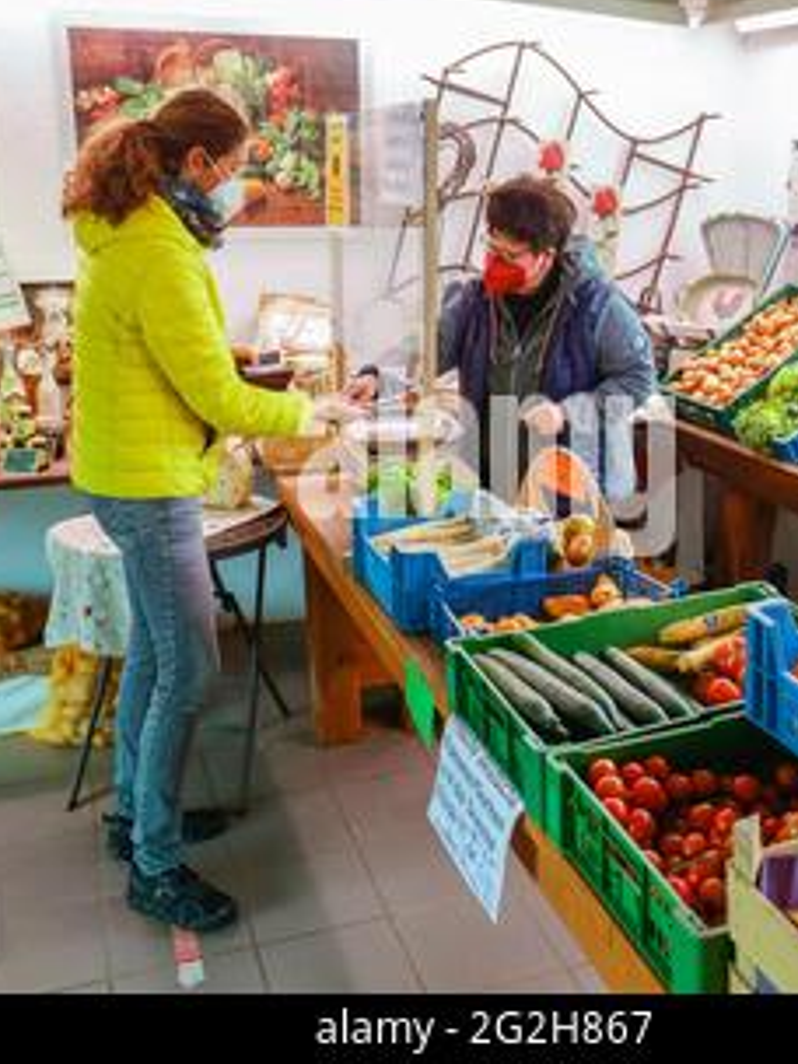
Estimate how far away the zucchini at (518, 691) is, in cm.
172.1
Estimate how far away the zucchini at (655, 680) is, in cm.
186.2
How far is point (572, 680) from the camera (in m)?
1.838
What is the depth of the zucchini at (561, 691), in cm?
175.2
